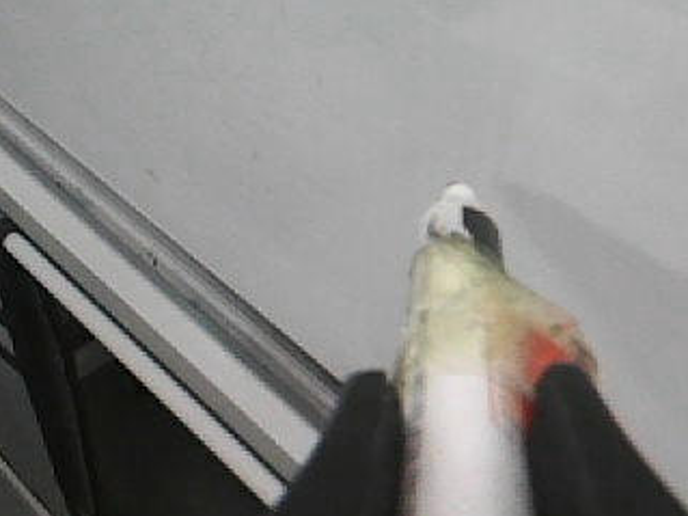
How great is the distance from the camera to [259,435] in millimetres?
398

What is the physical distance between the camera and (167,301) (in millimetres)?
430

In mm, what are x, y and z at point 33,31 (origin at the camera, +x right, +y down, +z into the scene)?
(-110, -82, 391)

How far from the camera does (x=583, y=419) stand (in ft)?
0.32

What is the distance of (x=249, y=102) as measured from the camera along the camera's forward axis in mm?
296

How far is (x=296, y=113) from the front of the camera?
0.28 m

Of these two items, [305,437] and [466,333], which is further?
[305,437]

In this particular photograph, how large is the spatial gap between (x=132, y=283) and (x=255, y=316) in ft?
0.33

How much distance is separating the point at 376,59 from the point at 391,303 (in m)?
0.08

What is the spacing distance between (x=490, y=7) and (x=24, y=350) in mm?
471

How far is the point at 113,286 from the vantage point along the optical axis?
446 millimetres

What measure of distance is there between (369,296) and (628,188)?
11.2cm

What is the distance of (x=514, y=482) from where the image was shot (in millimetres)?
95

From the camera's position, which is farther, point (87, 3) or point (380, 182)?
point (87, 3)

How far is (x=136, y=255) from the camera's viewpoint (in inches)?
17.44

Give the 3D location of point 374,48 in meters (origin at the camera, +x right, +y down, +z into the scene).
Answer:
(0.007, -0.048, 0.240)

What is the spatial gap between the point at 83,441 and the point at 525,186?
0.51 meters

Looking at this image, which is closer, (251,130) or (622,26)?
(622,26)

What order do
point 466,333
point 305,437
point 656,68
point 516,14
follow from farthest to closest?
point 305,437
point 516,14
point 656,68
point 466,333

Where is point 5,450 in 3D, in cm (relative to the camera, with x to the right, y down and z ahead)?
(-23.8, 13.5, 81.1)

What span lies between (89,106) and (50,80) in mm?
26

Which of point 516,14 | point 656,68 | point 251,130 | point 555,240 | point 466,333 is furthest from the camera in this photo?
point 251,130

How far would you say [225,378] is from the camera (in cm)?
40.8
